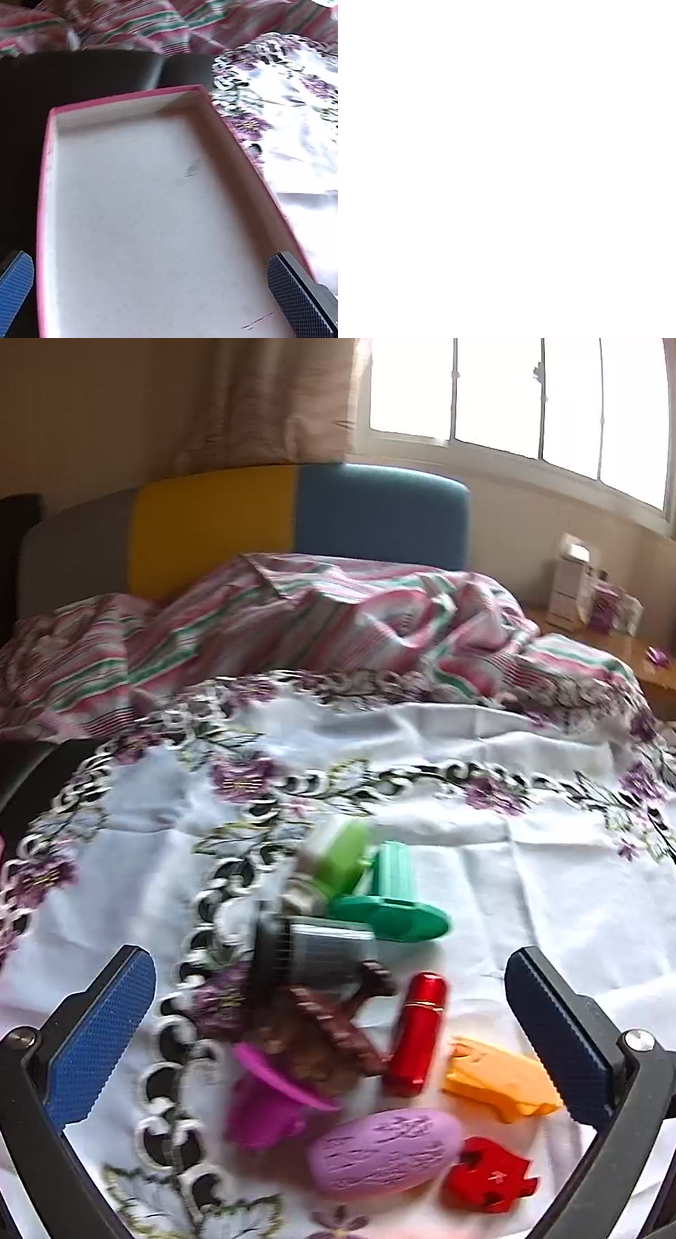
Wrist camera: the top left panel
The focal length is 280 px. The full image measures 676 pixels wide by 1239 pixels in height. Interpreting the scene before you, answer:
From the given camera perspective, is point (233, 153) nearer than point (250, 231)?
No

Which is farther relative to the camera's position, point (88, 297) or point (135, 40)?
point (135, 40)

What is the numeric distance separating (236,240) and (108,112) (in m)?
0.211

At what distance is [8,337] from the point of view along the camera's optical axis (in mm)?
169

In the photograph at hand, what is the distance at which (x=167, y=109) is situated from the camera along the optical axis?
349 mm

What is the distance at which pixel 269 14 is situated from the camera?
595 millimetres

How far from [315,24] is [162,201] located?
585 millimetres

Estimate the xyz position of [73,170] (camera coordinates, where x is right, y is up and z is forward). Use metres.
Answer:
(-0.099, -0.002, 0.283)

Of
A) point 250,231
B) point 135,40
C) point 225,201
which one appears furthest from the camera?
point 135,40

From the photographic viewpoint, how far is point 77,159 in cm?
29.3

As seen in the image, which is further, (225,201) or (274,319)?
(225,201)

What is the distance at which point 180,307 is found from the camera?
190 mm

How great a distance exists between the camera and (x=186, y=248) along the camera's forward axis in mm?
224

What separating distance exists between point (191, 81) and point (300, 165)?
210 mm

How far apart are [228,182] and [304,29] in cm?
52.6

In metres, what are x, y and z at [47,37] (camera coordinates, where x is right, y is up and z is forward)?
(-0.281, 0.313, 0.570)

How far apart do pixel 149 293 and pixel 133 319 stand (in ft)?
0.075

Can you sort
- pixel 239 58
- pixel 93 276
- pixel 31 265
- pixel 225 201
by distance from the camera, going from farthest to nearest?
pixel 239 58, pixel 225 201, pixel 93 276, pixel 31 265

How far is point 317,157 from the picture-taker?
0.311 meters

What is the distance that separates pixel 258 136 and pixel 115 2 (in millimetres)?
589

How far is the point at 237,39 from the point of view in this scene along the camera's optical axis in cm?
62.9

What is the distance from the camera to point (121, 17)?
62.7 cm

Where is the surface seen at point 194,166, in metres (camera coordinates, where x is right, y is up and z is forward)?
(0.026, 0.002, 0.286)
